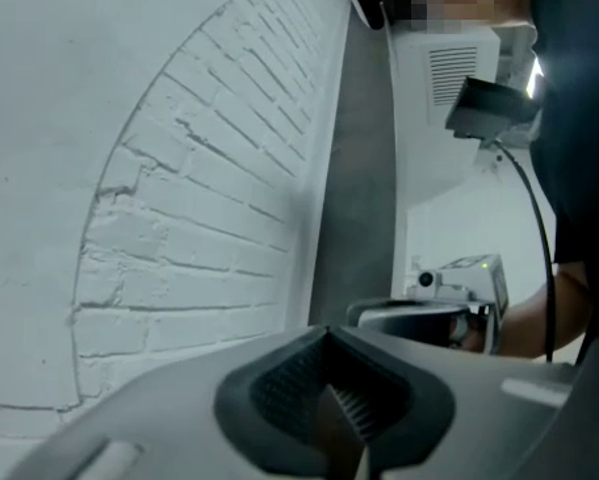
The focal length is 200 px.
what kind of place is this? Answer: an indoor room
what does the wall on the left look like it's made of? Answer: white-painted brick
Determine whether the point at [166, 346] or the point at [226, 208] is closer to the camera. Tell me briefly. Answer: Looks like the point at [166, 346].
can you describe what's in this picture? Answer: a sideways view past a gripper's jaws shows a pale wall with an arched patch, a person in dark clothing and a handheld device with a small black lens.
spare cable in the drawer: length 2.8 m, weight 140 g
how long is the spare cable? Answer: the spare cable is 2.8 m long.
